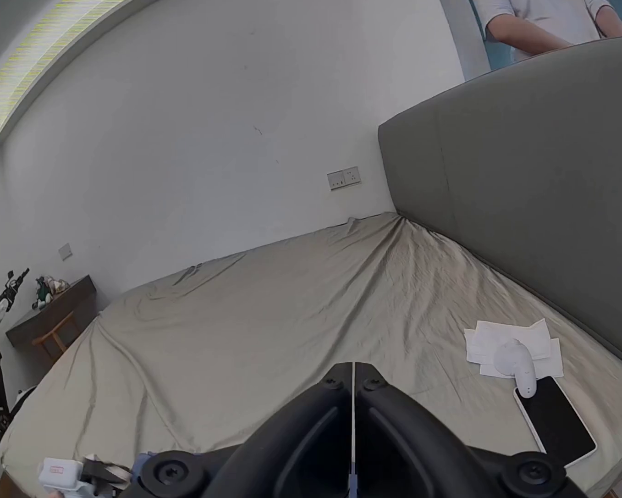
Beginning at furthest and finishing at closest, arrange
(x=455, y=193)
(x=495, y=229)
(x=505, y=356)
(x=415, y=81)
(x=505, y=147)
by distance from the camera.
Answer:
(x=415, y=81), (x=455, y=193), (x=495, y=229), (x=505, y=147), (x=505, y=356)

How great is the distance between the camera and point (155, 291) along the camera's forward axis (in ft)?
4.554

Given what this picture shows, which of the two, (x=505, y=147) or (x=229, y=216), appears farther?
(x=229, y=216)

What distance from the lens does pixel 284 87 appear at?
4.265 feet

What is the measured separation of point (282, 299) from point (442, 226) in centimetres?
62.2

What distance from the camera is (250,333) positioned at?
0.706m

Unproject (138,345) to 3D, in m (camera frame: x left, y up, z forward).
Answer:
(0.670, -0.350, 0.818)

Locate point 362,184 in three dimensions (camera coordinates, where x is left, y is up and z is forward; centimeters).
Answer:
(-29.4, 38.3, 147.8)

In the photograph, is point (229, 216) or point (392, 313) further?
point (229, 216)

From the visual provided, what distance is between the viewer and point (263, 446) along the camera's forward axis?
5.4 cm

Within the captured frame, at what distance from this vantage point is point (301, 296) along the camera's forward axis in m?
0.818

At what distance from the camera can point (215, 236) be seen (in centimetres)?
155.4

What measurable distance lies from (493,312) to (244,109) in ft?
4.904

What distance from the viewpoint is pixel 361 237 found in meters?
1.193

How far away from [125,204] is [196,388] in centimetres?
148.1

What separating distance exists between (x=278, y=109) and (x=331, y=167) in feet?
1.480

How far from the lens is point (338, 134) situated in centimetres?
138.9

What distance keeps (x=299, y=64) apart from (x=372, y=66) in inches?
16.51

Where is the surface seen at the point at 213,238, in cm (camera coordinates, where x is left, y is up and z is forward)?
(60.4, 6.6, 155.9)

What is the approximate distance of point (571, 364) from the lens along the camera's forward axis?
0.250m

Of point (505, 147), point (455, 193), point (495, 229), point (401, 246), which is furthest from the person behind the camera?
point (401, 246)

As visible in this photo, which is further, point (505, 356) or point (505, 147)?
point (505, 147)

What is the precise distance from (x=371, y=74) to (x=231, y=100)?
31.92 inches
